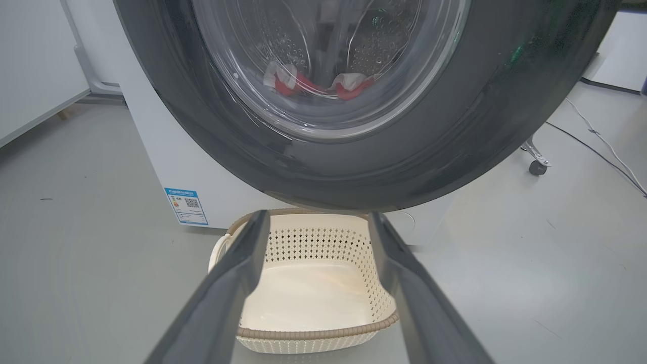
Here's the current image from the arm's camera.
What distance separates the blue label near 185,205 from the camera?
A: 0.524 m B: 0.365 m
A
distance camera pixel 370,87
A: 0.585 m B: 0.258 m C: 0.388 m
C
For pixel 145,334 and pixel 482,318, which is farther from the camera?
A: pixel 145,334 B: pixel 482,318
B
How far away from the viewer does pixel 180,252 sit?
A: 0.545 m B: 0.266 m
A
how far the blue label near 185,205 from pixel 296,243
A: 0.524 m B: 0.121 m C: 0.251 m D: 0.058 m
C
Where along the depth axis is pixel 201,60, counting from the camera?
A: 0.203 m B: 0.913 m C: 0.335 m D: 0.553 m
C
